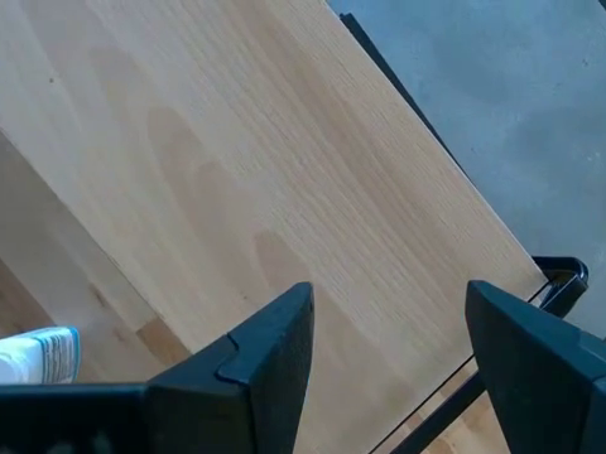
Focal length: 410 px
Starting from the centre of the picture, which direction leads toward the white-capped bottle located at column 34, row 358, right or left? Left.
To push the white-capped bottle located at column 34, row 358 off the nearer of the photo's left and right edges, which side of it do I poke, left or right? Right.
